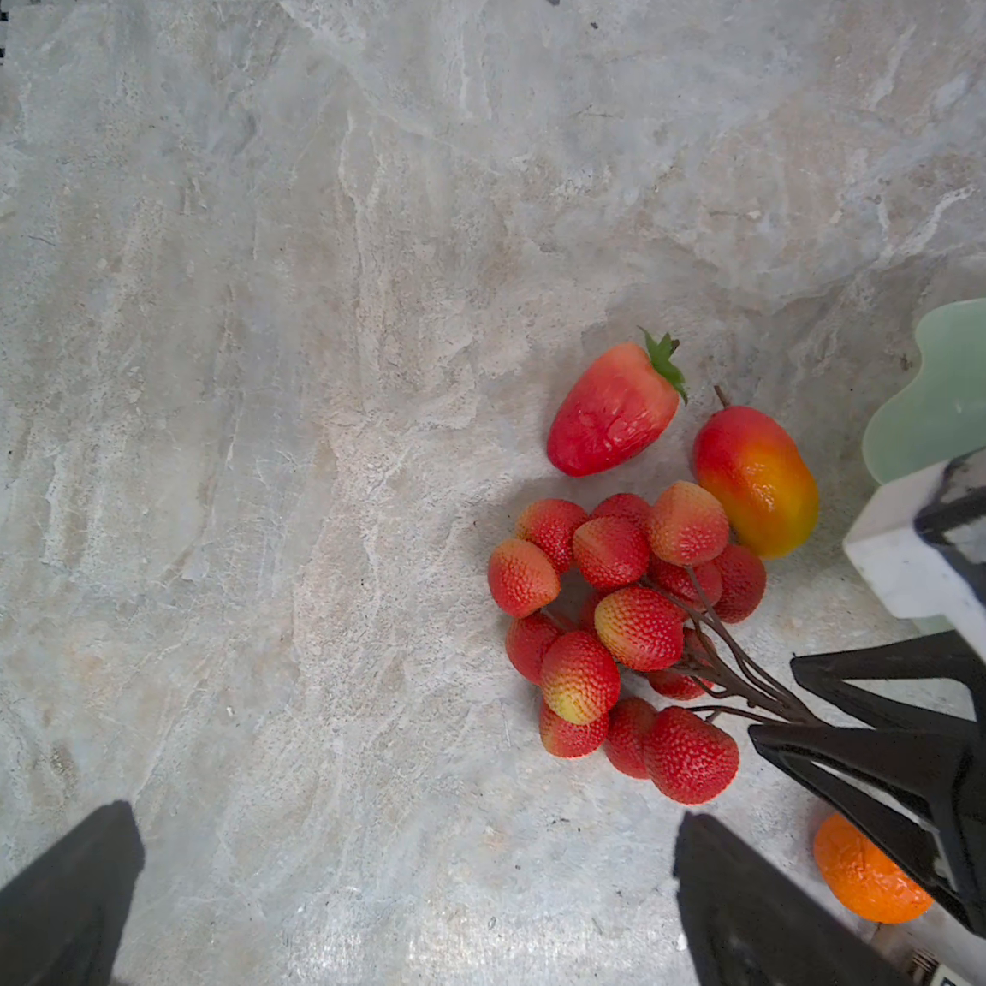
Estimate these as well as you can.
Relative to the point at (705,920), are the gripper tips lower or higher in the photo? higher
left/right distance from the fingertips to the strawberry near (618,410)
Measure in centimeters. right by 10.8 cm
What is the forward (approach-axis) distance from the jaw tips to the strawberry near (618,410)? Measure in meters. around 0.233 m
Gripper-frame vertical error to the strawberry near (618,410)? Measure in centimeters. down by 2.2 cm
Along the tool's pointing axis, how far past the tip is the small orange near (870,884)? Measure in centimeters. around 10.8 cm
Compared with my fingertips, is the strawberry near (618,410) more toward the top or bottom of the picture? top
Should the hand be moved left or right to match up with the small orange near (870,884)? right
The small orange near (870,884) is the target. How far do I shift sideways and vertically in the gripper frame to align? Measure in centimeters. right by 22.6 cm; down by 21.0 cm
